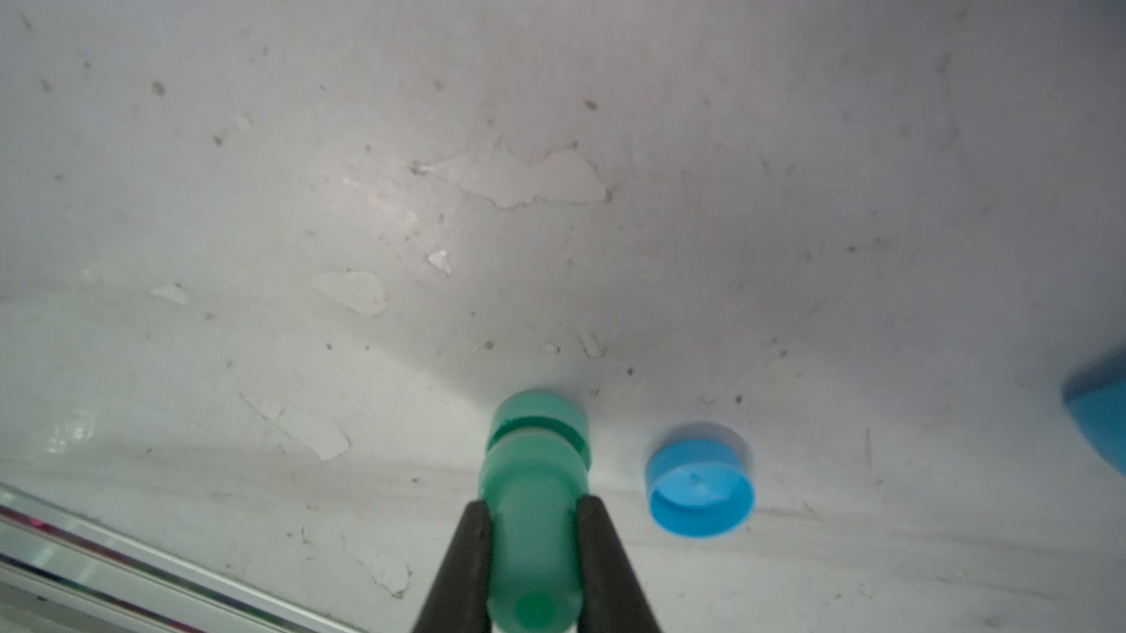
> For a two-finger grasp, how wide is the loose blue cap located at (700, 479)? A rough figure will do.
0.03 metres
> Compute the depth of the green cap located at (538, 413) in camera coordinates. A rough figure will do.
0.11 metres
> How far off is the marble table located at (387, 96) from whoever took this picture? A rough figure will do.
0.08 metres
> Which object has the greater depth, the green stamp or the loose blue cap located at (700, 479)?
the loose blue cap
